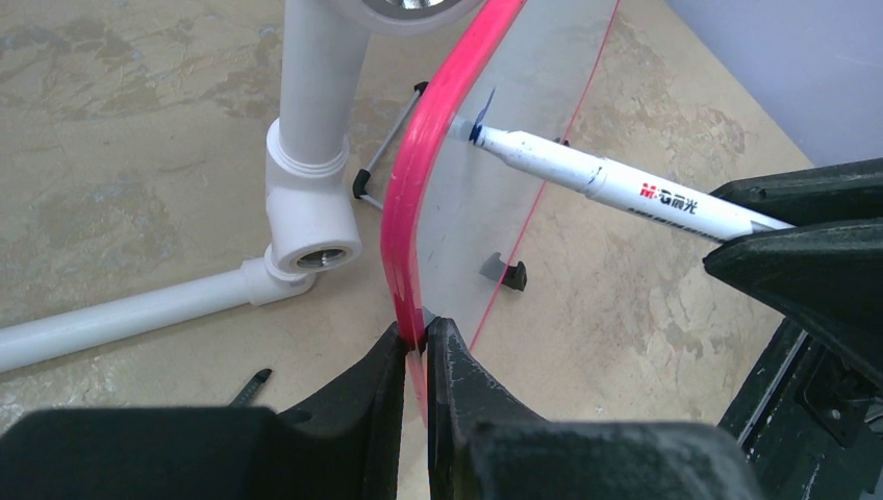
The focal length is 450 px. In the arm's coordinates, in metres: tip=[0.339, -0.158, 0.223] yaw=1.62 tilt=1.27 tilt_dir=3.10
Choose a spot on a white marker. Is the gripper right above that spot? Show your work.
White marker: pixel (611, 182)
Spot straight below the gripper: (359, 396)
Offset right in the picture ≈ 0.025 m
Offset up in the picture ≈ 0.017 m
Picture right, in the arm's axes = (cos(yaw), sin(yaw)) = (cos(1.62), sin(1.62)) = (-0.049, 0.999)
Picture up, in the arm's axes = (-sin(yaw), cos(yaw)) = (-0.999, -0.049)
Move = offset right × picture right + offset up × picture up = 0.025 × (-0.049, 0.999) + 0.017 × (-0.999, -0.049) = (-0.018, 0.024) m
Target = tip + move = (0.339, -0.158) + (-0.018, 0.024) = (0.321, -0.134) m
Distance to move = √((-0.018)² + 0.024²) = 0.030 m
Lined up (within 0.02 m)? 0.030 ≥ 0.02, so no
